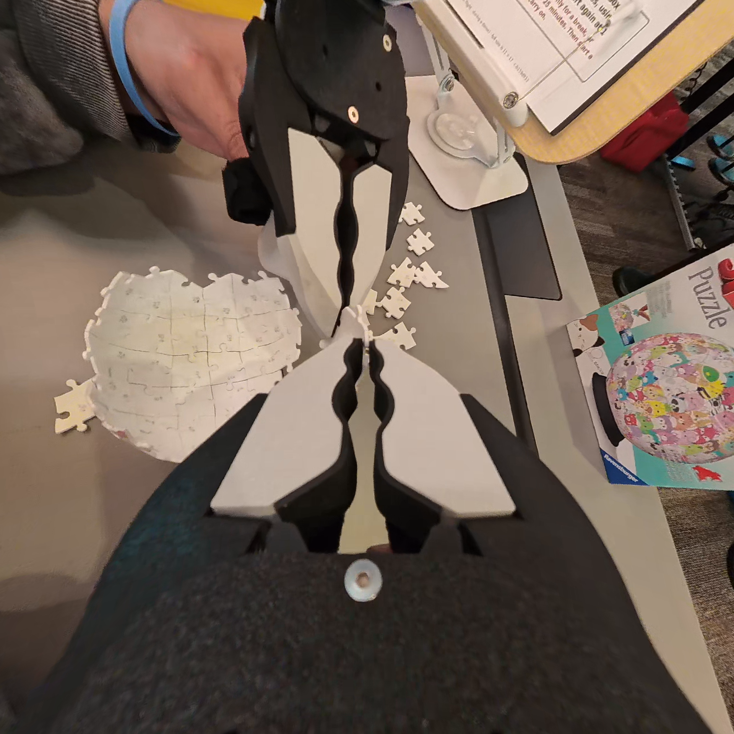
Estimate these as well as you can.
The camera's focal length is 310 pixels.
Q: Report the depth value at the surface at (446, 514). Answer in centimetres. A rough figure will do. Leave out the unit.
A: 6
Q: What's the distance to the surface at (146, 29) from the camera position (centimetres)? A rough figure will do. Leave out the unit.
A: 16
Q: i need the depth for the surface at (34, 93)
Answer in centimetres. A rough figure will do. Leave out the unit.
A: 20
